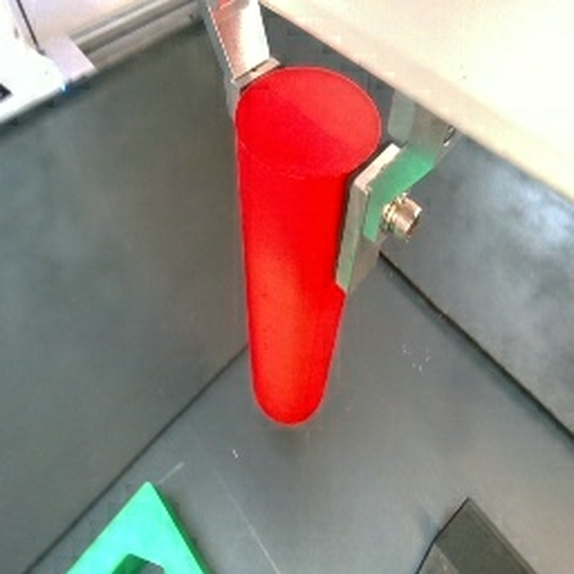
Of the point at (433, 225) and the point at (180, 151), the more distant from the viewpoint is the point at (433, 225).
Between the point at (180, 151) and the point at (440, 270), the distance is 27.5cm.
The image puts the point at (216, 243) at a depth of 32.6cm.
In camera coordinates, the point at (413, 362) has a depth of 35.4cm.
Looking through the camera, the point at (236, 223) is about 33.4cm away.
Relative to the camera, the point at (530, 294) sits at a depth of 33.0cm.
